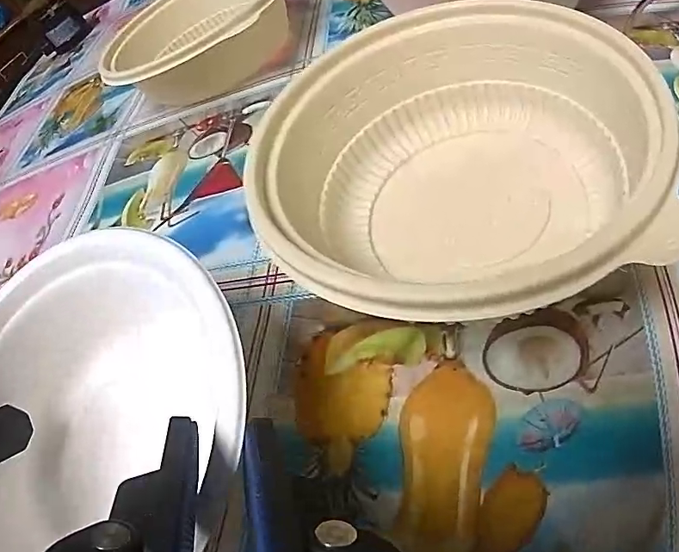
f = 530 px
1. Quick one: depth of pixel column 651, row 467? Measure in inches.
The camera is 4.8 inches from pixel column 651, row 467.
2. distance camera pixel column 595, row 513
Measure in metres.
It's roughly 0.120 metres from the lens.
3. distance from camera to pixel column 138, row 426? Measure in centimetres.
Depth: 15.9 centimetres.
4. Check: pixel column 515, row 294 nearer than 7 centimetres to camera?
No
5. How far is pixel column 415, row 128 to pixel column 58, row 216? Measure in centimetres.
It comes to 23.1 centimetres.
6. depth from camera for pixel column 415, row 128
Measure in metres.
I'd estimate 0.225 metres.
